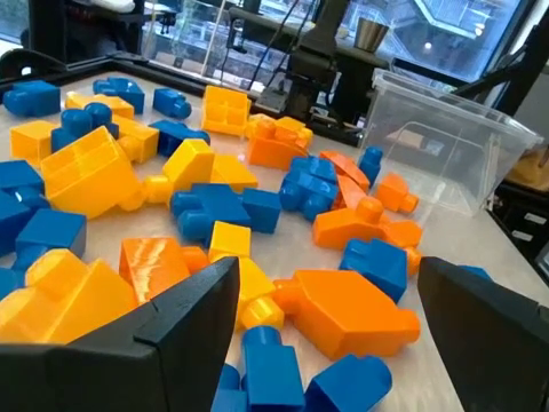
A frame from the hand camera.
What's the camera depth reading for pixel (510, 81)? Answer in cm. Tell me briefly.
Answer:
Somewhere near 65.8 cm.
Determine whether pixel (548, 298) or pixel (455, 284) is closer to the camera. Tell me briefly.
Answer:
Pixel (455, 284) is nearer the lens.
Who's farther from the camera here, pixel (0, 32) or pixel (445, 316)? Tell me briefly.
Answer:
Probably pixel (0, 32).
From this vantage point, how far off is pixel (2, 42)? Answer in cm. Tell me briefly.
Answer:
I'd say 299.7 cm.
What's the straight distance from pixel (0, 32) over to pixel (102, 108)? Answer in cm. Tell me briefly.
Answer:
That's roughly 368.8 cm.
